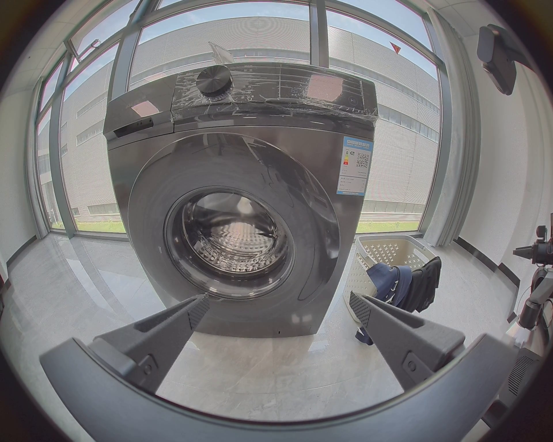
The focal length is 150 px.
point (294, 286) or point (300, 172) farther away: point (294, 286)
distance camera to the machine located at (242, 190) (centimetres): 26.6
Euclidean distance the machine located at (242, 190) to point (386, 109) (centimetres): 137.9
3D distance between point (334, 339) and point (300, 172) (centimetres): 67.9
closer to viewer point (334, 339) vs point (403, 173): point (334, 339)
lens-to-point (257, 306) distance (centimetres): 41.5
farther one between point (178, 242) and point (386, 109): point (386, 109)
